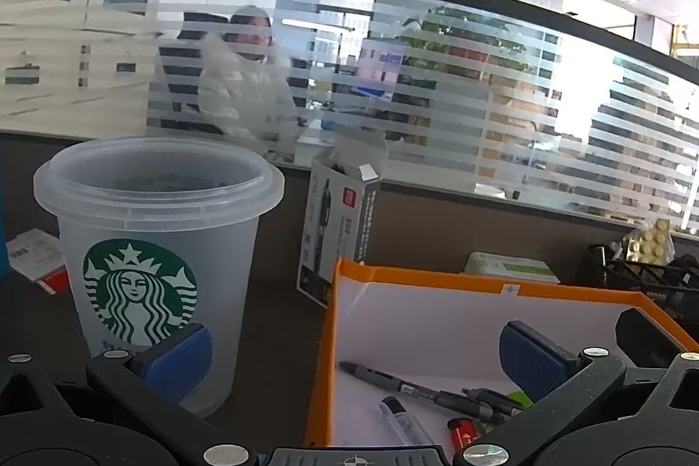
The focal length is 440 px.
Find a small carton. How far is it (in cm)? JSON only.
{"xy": [344, 175], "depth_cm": 41.0}
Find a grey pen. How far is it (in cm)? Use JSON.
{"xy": [384, 380], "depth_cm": 34.9}
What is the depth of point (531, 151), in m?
0.462
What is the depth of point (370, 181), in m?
0.396
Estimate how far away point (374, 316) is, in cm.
34.5
